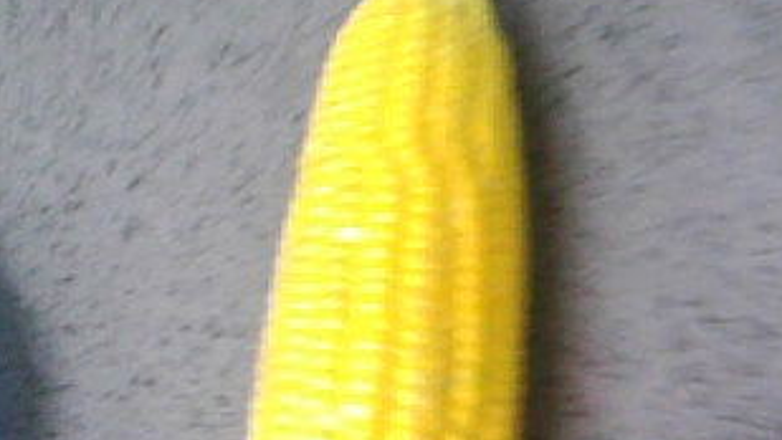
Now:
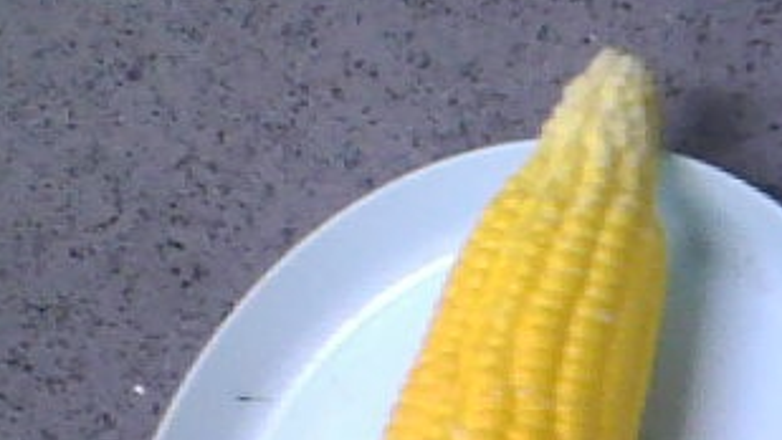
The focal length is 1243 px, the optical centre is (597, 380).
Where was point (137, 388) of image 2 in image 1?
out of view
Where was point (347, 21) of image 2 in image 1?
out of view
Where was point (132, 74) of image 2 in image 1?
out of view
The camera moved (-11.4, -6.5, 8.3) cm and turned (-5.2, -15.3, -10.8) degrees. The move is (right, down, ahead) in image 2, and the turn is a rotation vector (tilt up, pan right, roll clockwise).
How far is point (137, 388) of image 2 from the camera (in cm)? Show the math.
In image 1: out of view, so can't triangulate
Depth ≈ 32.2 cm
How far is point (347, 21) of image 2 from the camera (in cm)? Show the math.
In image 1: out of view, so can't triangulate
Depth ≈ 32.8 cm
